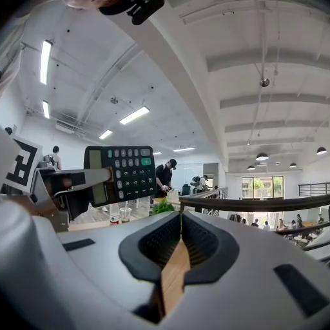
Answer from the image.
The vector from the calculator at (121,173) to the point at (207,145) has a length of 20.4 feet.
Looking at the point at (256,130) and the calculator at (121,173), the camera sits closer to the calculator at (121,173).
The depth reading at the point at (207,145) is 18.5 feet.
